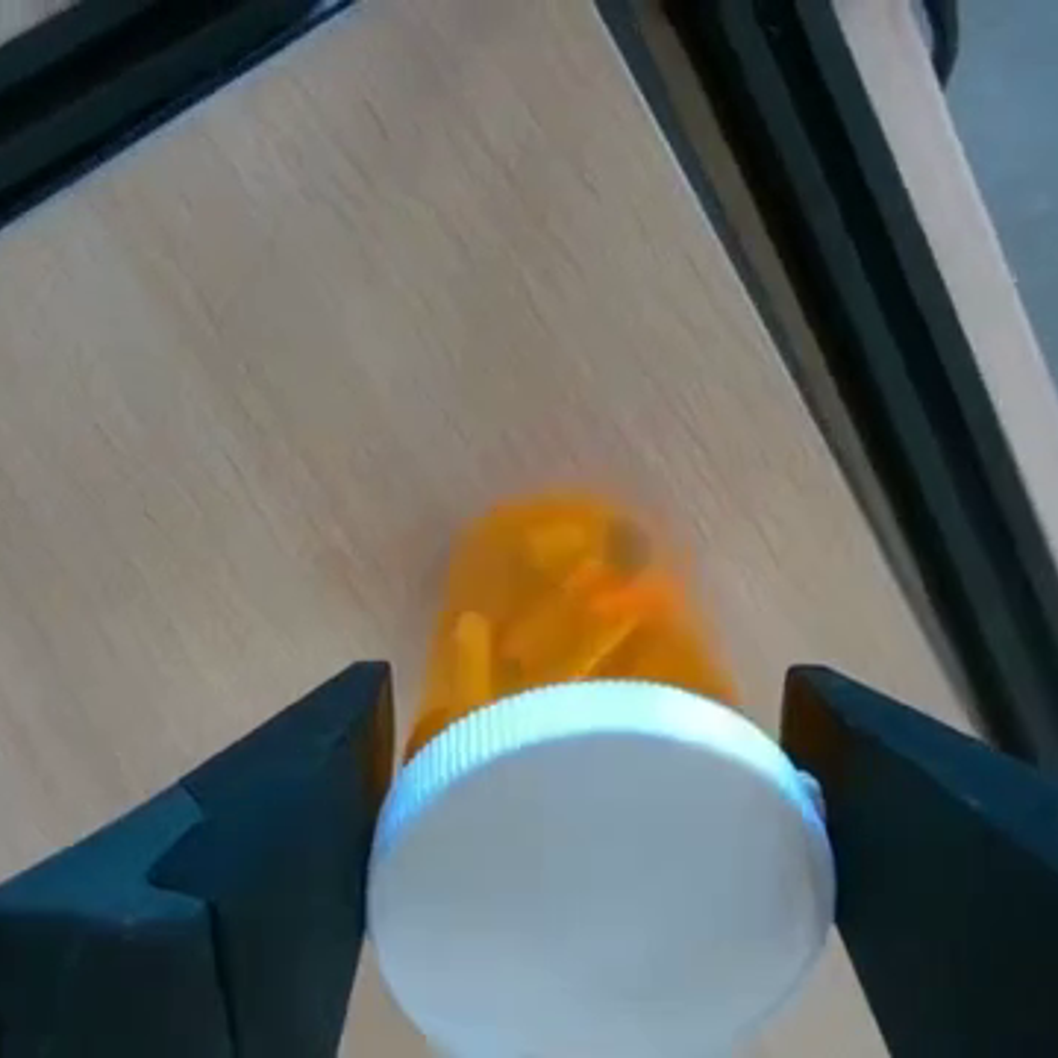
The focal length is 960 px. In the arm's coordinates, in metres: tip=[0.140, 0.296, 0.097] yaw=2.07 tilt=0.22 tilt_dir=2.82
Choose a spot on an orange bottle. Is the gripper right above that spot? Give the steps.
Orange bottle: pixel (562, 603)
Where the gripper would land: (592, 704)
Error right in the picture ≈ 0.005 m (measured in the arm's xy plane; from this camera angle, the point appears left of the landing spot)
Error up in the picture ≈ 0.002 m
Picture right, in the arm's axes = (cos(yaw), sin(yaw)) = (cos(2.07), sin(2.07)) = (-0.479, 0.878)
Picture up, in the arm's axes = (-sin(yaw), cos(yaw)) = (-0.878, -0.479)
Move = error right × picture right + error up × picture up = 0.005 × (-0.479, 0.878) + 0.002 × (-0.878, -0.479) = (-0.004, 0.003) m
Target = tip + move = (0.140, 0.296) + (-0.004, 0.003) = (0.136, 0.299) m
Distance to move = √((-0.004)² + 0.003²) = 0.005 m
Lined up (within 0.02 m)? 0.005 < 0.02, so yes
